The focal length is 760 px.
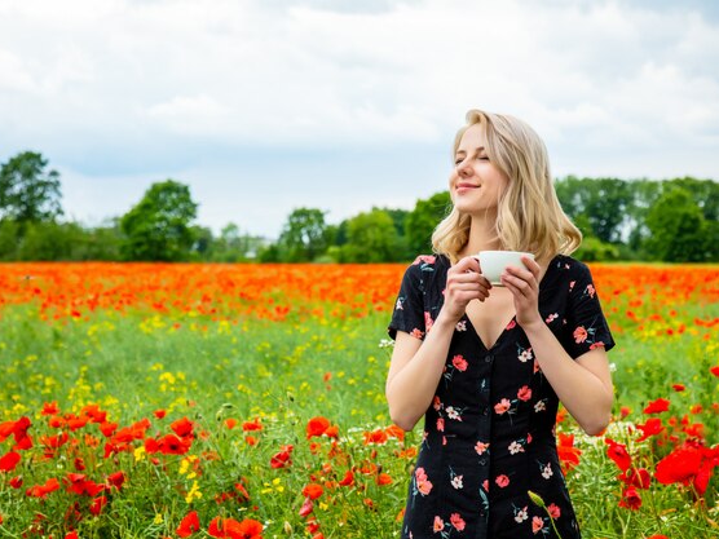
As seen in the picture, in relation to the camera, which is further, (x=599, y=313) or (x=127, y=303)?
(x=127, y=303)

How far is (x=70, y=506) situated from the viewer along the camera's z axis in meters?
3.52

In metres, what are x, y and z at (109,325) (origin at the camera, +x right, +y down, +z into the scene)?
(-3.25, 0.72, 9.87)

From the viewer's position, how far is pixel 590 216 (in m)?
35.4

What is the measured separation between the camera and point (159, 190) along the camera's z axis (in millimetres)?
45342

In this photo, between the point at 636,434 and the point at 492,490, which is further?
the point at 636,434

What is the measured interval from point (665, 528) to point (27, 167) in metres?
51.8

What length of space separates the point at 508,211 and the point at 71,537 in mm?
1995

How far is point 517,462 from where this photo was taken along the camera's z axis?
201cm

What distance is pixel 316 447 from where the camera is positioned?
3547mm

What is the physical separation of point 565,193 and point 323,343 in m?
27.2

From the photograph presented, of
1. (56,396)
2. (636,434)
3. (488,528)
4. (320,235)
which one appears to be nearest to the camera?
(488,528)

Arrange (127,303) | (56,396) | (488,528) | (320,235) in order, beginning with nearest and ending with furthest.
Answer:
(488,528)
(56,396)
(127,303)
(320,235)

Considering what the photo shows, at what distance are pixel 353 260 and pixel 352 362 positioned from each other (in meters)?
24.9

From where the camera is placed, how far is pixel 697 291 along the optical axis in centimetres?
1233

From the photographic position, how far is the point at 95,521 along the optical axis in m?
3.19

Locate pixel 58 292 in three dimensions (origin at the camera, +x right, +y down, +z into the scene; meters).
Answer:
(-5.17, 0.40, 13.04)

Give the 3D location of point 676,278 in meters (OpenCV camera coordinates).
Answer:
(5.43, 0.16, 13.20)

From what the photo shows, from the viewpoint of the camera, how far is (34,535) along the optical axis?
347 centimetres

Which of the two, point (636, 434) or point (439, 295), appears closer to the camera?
point (439, 295)

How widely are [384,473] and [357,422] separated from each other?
1.53m

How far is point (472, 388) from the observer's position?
203 cm

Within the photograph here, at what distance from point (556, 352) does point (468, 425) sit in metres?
0.31
